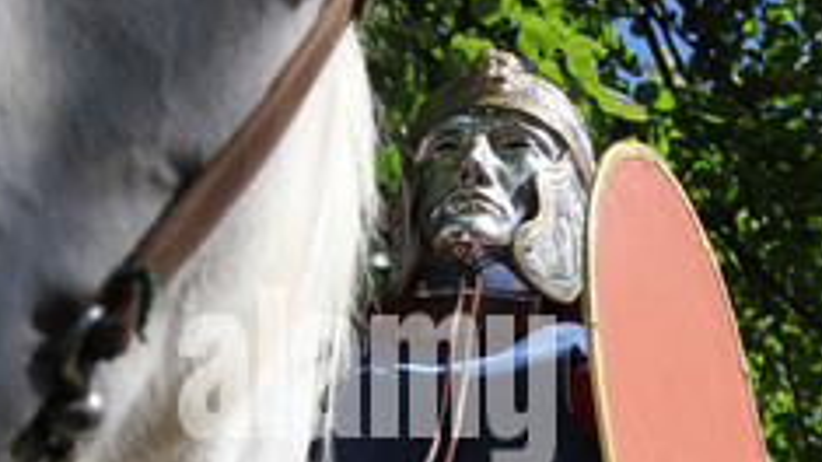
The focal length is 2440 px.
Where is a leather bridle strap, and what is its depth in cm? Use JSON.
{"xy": [215, 187], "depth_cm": 149.7}
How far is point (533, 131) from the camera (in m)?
2.593
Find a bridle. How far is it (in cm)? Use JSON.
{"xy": [183, 243], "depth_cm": 148.5}
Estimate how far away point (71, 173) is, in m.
1.416
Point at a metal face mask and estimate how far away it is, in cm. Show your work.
Pixel: (498, 180)
Edge pixels: (484, 57), (526, 288)
Size in pixels = sqrt((526 - 484)^2 + (288 - 57)^2) = 235 px
Real size ≈ 24.6 cm
Distance = focal length * real size / size in pixels = 2440 * 24.6 / 235 = 255.4 cm
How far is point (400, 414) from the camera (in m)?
2.388
